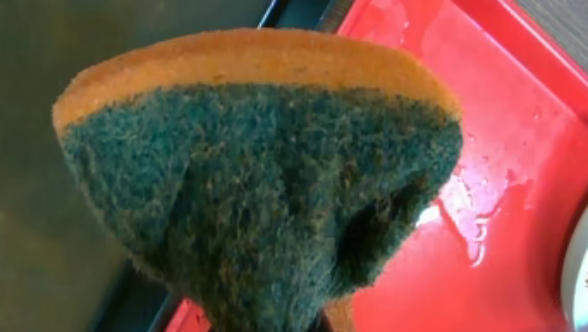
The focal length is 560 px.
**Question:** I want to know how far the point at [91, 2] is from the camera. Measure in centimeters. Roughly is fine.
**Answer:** roughly 21 centimeters

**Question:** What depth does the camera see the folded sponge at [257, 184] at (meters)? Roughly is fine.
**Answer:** roughly 0.07 meters

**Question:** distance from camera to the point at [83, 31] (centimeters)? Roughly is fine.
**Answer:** roughly 21 centimeters

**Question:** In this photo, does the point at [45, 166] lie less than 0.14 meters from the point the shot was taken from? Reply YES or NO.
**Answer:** NO

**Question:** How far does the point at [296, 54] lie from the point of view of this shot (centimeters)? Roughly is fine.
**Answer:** roughly 7 centimeters

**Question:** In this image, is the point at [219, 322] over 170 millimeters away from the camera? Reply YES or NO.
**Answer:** NO

